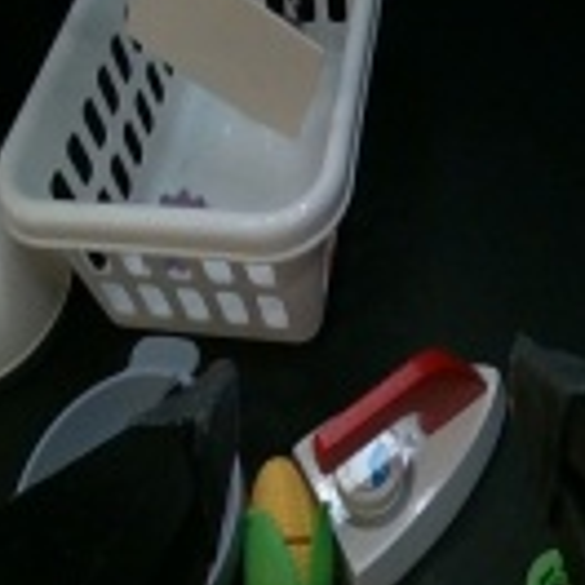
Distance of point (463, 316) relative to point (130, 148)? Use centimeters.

24.1 cm

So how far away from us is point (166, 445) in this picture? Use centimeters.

10.8 cm

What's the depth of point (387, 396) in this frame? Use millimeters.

329 mm

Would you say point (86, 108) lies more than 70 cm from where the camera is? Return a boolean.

False

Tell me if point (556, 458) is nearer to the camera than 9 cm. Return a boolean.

False

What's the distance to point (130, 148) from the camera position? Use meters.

0.487 m

